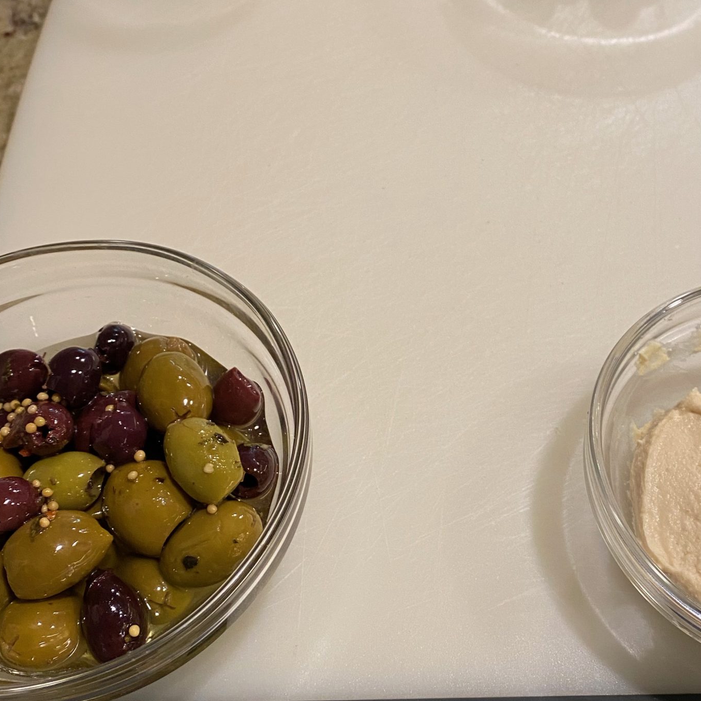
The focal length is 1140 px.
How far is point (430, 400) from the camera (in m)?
0.336
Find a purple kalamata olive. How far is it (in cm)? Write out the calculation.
Pixel: (112, 616)
Edge pixels: (101, 570), (119, 656)
Apparent size = √((119 - 101)² + (656 - 570)²) = 88 px
Real size ≈ 2.1 cm
Distance = focal length × real size / apparent size = 1140 × 2.1 / 88 = 27.2 cm
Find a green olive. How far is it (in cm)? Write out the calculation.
Pixel: (54, 554)
Edge pixels: (6, 578), (103, 529)
Apparent size = √((103 - 6)² + (578 - 529)²) = 109 px
Real size ≈ 2.6 cm
Distance = focal length × real size / apparent size = 1140 × 2.6 / 109 = 27.2 cm
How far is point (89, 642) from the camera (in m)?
0.270
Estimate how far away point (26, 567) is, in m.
0.268
